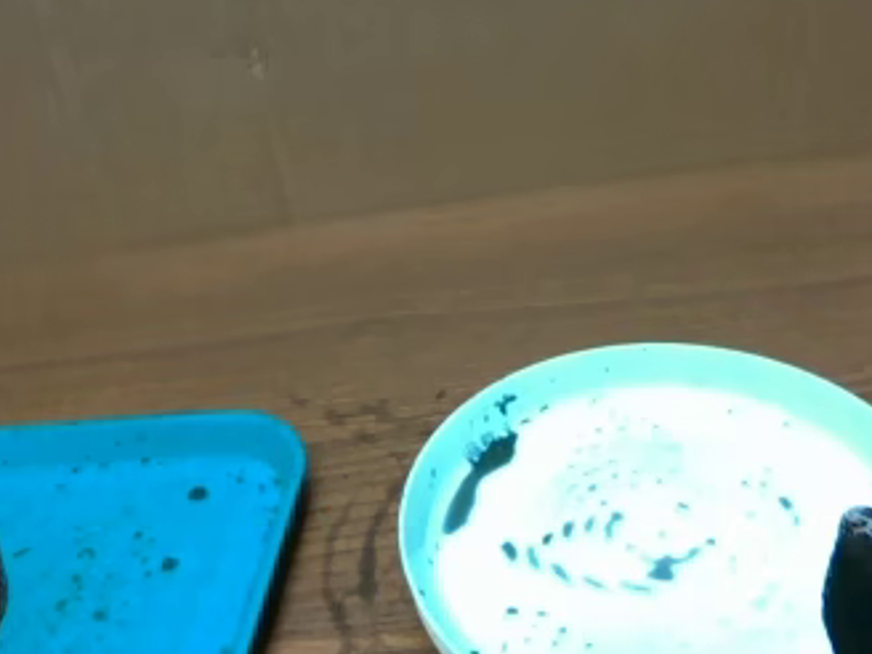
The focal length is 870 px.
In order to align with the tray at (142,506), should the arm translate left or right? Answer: left
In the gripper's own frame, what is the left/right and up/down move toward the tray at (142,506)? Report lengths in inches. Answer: 4.7 left, 7.8 down
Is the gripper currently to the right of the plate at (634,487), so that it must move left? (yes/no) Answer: no
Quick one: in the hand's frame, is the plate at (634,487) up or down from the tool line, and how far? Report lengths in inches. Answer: 6.0 down
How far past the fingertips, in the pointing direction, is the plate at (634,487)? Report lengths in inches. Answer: 7.4
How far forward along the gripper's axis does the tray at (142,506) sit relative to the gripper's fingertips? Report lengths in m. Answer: 0.226
